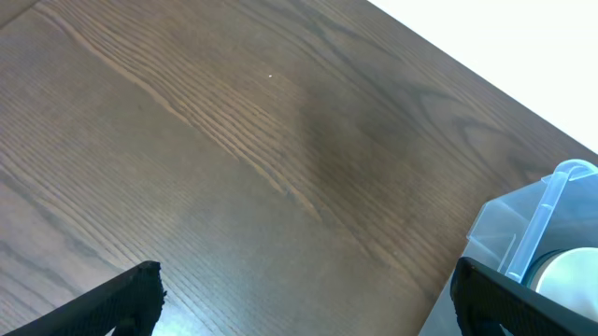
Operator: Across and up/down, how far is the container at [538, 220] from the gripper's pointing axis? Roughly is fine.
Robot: It's 229mm to the right and 100mm down.
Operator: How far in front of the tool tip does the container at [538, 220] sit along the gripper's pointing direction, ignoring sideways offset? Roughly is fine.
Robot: That'd be 167mm.
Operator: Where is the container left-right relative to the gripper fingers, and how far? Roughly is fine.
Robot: Something like 229mm to the right.
